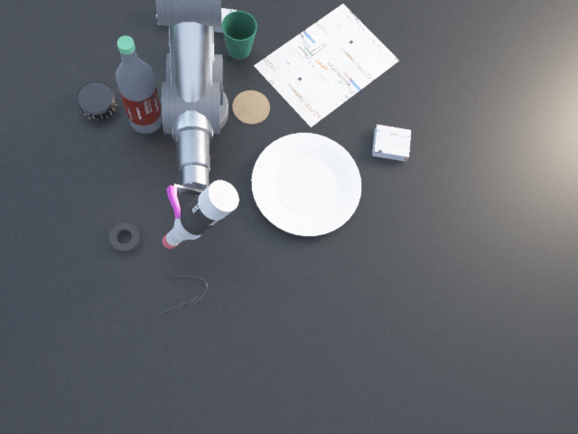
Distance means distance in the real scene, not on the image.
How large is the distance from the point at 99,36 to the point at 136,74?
0.350 m

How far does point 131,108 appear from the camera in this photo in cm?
129.4

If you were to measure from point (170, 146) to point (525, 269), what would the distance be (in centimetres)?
85.3

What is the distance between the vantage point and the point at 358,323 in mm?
1311

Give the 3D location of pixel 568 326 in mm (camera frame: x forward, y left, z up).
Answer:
(1352, -617, -242)

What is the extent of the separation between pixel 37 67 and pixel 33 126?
0.152m

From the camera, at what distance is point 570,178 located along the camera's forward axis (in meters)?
1.469

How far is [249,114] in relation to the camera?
143.9 centimetres

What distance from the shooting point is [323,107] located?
1.468 metres

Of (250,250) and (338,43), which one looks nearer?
(250,250)

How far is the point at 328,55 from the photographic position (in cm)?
151.4

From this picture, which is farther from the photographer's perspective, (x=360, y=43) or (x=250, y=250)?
(x=360, y=43)

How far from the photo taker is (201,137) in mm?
1205

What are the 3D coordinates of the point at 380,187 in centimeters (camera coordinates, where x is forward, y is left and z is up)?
(141.6, -21.2, 6.8)

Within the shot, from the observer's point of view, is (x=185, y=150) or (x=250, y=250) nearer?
(x=185, y=150)

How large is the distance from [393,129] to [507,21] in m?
0.474

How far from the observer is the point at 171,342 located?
4.143ft
